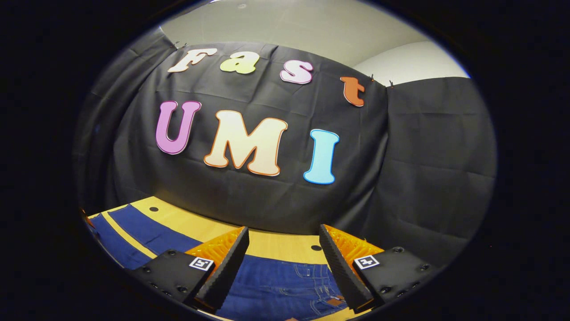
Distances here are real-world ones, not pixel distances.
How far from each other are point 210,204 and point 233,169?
25.7cm

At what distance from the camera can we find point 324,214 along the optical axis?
771 millimetres

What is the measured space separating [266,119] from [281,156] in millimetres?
231

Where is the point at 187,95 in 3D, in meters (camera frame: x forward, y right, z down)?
(0.584, -0.570, -0.451)

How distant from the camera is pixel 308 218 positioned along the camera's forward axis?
74.7 cm

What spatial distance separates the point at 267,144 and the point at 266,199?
1.023 feet

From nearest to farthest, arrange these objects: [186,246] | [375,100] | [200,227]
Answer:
[186,246], [200,227], [375,100]

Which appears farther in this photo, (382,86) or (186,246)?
(382,86)

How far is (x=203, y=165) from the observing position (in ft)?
2.062

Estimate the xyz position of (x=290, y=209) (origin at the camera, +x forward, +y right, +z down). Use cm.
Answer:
(71.4, 2.5, 26.9)

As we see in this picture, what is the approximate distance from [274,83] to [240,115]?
297 mm

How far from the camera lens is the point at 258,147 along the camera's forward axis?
67.9 centimetres

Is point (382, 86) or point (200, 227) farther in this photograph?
point (382, 86)

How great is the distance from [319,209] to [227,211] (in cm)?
50.3

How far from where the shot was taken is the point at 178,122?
1.898ft

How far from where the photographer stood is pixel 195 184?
0.630m

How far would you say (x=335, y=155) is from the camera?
0.758 meters

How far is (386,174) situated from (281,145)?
0.729 metres

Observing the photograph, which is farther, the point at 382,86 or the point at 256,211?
the point at 382,86

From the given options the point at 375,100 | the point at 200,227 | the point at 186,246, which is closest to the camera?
the point at 186,246

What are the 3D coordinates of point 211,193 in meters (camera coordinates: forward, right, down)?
(0.651, -0.382, 0.170)

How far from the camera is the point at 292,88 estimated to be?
0.709m

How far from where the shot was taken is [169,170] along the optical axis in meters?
0.577
